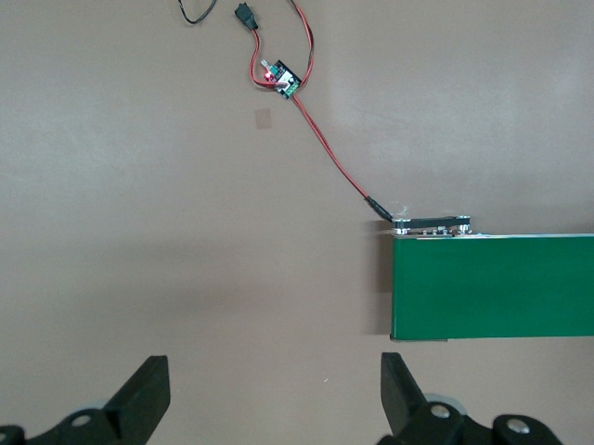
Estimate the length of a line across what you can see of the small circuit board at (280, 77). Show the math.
Real span ~ 6.8 cm
Opposite edges: (262, 60), (295, 92)
Span in the image = sqrt((295 - 262)**2 + (92 - 60)**2) = 46 px
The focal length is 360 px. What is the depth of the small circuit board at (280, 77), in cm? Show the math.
Depth = focal length * real span / span in the image = 360 * 6.8 / 46 = 53.2 cm
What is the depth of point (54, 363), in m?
0.601
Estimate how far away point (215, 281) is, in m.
0.581
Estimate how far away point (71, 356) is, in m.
0.599
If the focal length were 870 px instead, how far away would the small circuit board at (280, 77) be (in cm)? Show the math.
Depth = focal length * real span / span in the image = 870 * 6.8 / 46 = 128.6 cm
